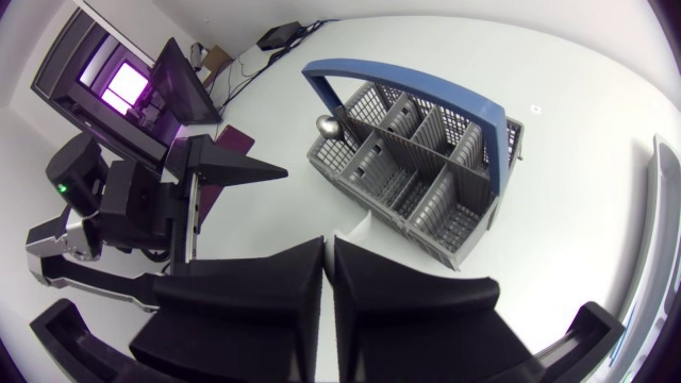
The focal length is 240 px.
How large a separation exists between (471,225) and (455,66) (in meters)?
0.317

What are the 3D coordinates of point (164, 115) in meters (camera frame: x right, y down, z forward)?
(-2.946, -1.133, 3.450)

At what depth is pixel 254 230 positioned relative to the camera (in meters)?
0.475

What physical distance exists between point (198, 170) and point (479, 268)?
32.4 cm

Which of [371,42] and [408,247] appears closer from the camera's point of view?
[408,247]

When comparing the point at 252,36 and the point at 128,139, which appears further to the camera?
the point at 128,139

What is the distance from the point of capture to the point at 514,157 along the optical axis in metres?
0.173

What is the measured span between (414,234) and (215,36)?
6.909 ft

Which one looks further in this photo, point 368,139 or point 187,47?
point 187,47

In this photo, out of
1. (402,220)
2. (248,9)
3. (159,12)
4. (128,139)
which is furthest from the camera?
(128,139)

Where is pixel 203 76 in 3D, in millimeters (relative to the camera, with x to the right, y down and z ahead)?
(-1120, -912, 1788)

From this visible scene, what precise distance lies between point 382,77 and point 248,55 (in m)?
1.232

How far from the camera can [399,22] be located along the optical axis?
56.1 cm

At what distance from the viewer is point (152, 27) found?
1557 millimetres

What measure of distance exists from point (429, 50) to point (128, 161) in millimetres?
560

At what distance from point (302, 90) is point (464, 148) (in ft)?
1.643

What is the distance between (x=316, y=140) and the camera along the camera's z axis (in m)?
0.315

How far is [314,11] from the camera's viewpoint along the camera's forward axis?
79.2 cm

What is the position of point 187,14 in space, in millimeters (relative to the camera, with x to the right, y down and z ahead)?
(-1181, -1365, 1390)

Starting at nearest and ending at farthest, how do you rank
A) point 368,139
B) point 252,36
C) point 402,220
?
point 402,220, point 368,139, point 252,36

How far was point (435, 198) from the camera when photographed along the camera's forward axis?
22.3 cm

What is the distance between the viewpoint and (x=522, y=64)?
1.025 ft

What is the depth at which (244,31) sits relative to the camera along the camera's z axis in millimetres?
1267
